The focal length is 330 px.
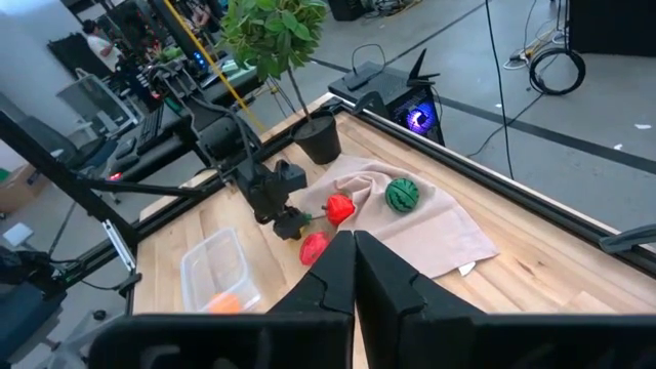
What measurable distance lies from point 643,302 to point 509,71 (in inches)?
94.58

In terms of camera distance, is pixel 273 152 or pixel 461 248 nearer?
pixel 461 248

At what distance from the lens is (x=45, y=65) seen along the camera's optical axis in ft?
13.74

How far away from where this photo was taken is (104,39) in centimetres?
437.4

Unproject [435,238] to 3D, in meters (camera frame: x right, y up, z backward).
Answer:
(0.183, -0.086, -0.552)

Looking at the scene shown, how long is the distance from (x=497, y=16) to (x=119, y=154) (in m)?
3.32

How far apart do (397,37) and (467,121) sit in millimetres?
2014

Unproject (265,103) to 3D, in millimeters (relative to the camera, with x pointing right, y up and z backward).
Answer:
(-615, 870, -3456)

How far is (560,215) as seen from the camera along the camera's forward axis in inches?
19.33

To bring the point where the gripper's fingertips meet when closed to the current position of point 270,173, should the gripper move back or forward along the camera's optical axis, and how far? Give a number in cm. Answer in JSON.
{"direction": "forward", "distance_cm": 39.6}

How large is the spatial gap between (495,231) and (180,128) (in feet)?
3.73

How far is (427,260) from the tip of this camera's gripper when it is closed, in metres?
0.46

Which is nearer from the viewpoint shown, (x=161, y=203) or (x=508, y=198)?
(x=508, y=198)

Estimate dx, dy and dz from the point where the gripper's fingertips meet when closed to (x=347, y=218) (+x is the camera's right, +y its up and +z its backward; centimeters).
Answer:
(3.3, -4.3, -53.1)

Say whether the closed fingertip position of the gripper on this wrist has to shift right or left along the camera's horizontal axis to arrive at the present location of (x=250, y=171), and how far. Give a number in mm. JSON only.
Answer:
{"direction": "left", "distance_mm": 121}

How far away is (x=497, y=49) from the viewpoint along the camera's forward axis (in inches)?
103.38

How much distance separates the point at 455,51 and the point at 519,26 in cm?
53.8

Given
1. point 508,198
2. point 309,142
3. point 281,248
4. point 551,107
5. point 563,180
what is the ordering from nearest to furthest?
point 508,198
point 281,248
point 309,142
point 563,180
point 551,107

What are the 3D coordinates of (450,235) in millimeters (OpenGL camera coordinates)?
(206, -80, -544)

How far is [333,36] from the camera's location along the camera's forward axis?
4.72 metres

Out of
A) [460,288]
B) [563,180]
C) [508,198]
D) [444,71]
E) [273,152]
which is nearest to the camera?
[460,288]

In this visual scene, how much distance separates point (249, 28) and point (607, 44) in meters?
2.43

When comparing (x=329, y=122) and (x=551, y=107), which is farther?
(x=551, y=107)

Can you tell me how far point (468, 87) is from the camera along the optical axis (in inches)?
95.36

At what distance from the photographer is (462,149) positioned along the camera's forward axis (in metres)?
1.96

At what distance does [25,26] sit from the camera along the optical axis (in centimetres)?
407.8

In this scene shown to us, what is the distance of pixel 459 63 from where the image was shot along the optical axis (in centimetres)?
274.4
